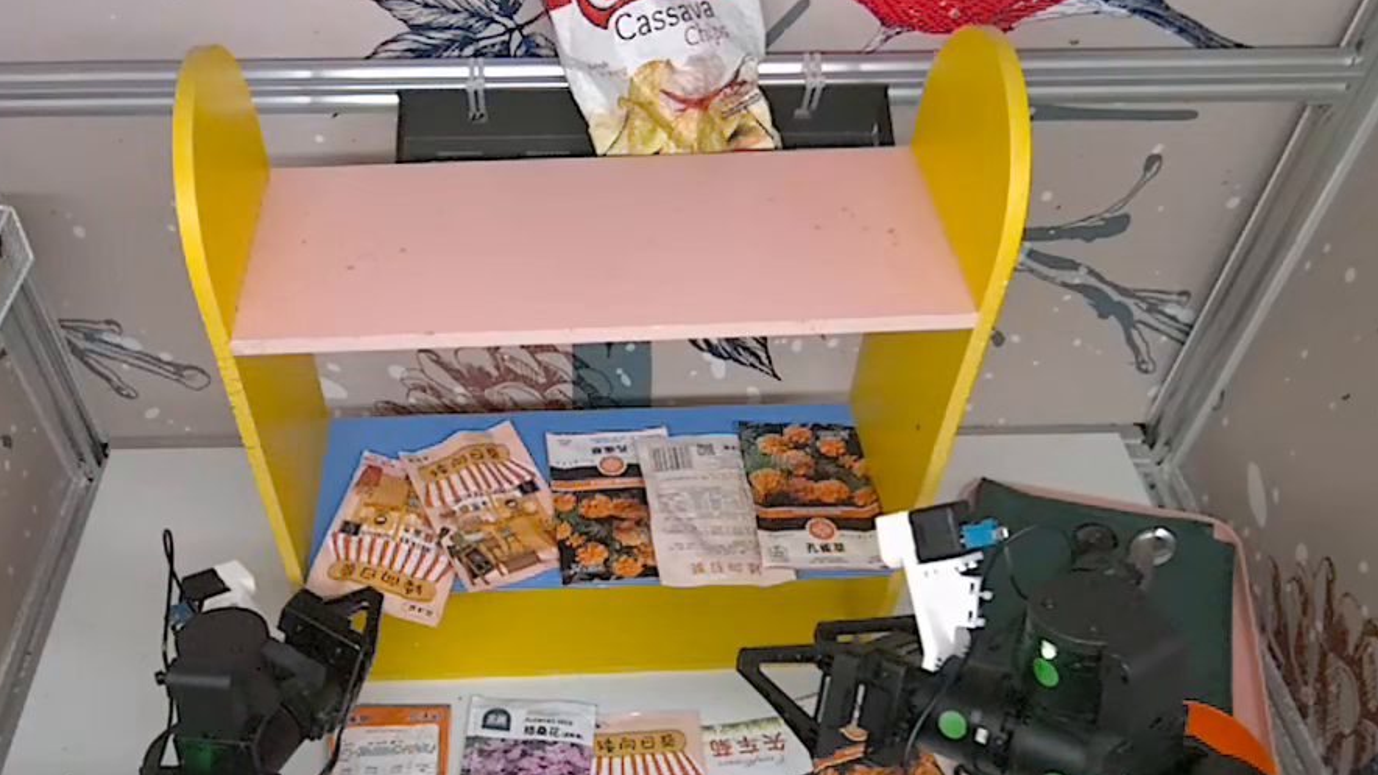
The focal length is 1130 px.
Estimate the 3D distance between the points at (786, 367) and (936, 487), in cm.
38.9
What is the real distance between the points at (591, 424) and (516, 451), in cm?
7.4
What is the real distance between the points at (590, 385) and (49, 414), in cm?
58.2
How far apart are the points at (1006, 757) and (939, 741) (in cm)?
3.5
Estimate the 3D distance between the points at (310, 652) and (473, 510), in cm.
21.8
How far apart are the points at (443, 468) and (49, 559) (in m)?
0.50
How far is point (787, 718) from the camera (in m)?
0.65
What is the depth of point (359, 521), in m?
0.95
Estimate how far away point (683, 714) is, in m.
1.01
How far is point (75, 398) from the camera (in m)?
1.23
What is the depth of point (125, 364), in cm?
121.1
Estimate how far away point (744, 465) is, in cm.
101.2
